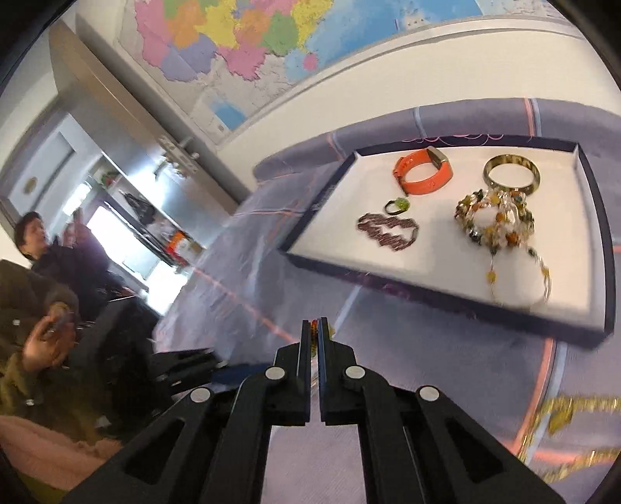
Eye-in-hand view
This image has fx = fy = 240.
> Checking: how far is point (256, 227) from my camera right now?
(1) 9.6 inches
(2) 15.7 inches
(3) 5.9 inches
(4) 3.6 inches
(2) 15.7 inches
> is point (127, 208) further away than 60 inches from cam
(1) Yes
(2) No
(1) Yes
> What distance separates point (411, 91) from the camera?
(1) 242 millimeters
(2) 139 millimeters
(1) 242 millimeters
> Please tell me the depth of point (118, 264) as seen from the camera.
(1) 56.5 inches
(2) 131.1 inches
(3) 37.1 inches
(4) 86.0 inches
(2) 131.1 inches
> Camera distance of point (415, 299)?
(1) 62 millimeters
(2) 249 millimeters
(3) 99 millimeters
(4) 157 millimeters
(4) 157 millimeters
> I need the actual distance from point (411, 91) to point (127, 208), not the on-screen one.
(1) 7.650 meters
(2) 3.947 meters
(2) 3.947 meters
